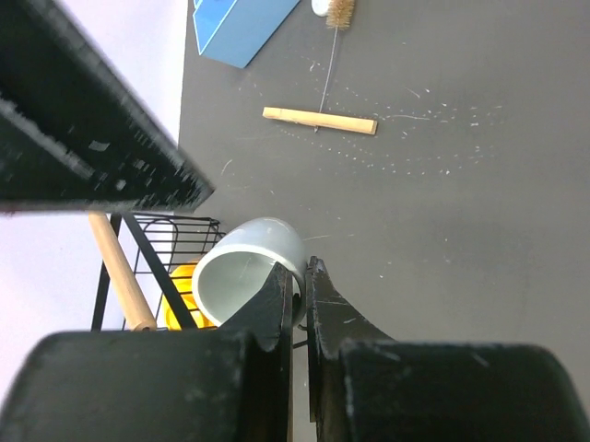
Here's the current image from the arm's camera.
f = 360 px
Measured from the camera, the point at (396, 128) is 13.0 inches away.
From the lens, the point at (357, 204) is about 14.3 inches away.
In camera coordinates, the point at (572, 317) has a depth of 8.9 inches.
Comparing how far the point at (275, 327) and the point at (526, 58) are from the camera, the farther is the point at (526, 58).
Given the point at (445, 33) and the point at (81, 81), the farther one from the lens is the point at (445, 33).
